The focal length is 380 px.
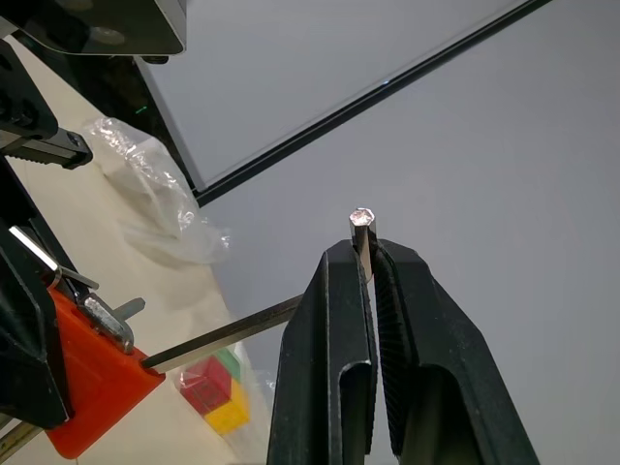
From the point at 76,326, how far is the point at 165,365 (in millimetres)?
26

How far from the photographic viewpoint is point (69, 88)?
521 millimetres

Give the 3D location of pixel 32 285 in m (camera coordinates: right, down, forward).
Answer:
(-0.066, 0.013, 0.089)

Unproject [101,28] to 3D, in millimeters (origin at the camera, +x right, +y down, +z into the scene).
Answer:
(-55, -54, 100)

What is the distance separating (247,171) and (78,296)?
807mm

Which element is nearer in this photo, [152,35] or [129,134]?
[152,35]

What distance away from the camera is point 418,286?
72 millimetres

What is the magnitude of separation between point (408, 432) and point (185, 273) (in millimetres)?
534

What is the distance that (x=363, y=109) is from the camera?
0.849 meters

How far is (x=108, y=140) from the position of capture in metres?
0.446

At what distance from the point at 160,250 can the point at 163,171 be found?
0.110 meters

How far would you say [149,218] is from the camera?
0.511 meters

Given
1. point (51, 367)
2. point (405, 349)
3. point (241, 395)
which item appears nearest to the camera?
point (405, 349)

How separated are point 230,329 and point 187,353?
13 mm

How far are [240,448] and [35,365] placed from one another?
0.417 metres

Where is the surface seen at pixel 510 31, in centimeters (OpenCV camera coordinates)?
(44.5, -44.1, 83.0)

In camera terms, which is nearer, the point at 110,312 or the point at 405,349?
the point at 405,349

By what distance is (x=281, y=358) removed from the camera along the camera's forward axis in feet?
0.208

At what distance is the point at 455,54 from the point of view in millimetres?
825

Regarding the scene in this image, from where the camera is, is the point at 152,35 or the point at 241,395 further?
the point at 241,395

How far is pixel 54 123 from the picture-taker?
123 millimetres

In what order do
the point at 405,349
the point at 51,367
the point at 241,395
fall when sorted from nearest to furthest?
the point at 405,349 → the point at 51,367 → the point at 241,395

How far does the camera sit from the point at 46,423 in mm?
96
